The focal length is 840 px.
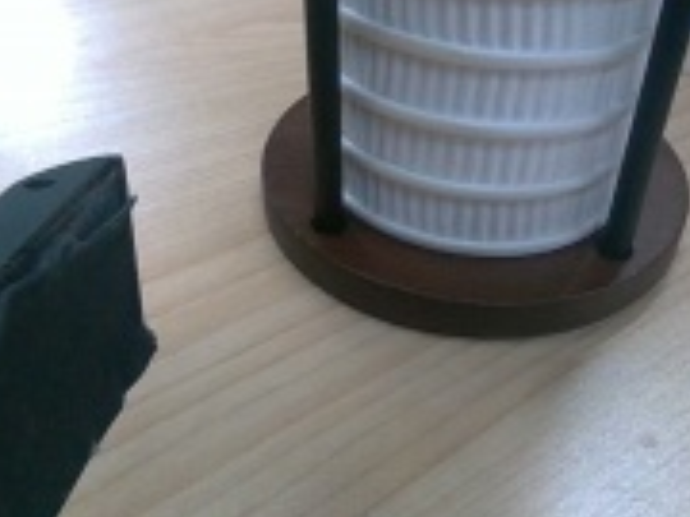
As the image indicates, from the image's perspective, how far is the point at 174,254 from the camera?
199 mm

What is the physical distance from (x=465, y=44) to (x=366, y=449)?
77 mm

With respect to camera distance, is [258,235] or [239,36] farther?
[239,36]

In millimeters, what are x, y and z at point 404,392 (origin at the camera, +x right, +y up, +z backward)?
(12, -27, -167)

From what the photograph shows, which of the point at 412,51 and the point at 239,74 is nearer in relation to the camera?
the point at 412,51

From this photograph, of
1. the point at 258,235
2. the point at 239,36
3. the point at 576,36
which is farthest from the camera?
the point at 239,36

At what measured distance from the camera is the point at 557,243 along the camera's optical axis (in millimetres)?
181

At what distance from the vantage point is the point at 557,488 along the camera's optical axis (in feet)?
0.49

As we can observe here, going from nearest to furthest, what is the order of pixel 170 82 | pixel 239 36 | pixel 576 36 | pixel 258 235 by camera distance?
1. pixel 576 36
2. pixel 258 235
3. pixel 170 82
4. pixel 239 36

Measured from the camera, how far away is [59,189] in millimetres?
92

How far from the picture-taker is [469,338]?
0.18m

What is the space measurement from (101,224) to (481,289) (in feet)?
0.32

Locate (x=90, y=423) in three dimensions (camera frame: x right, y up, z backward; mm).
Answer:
(-28, -18, -94)

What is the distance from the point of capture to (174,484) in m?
0.15

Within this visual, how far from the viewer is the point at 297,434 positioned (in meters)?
0.16

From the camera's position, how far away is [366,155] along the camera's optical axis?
177 millimetres

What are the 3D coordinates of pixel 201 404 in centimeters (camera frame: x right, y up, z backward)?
(-2.7, -2.8, -16.6)

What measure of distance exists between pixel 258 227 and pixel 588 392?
0.289 feet

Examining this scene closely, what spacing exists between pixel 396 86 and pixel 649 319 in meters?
0.08

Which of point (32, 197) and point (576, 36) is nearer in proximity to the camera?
point (32, 197)

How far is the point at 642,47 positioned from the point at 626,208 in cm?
3.4

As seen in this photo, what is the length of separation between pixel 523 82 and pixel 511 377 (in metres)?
0.06

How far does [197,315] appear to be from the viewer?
18.4 cm
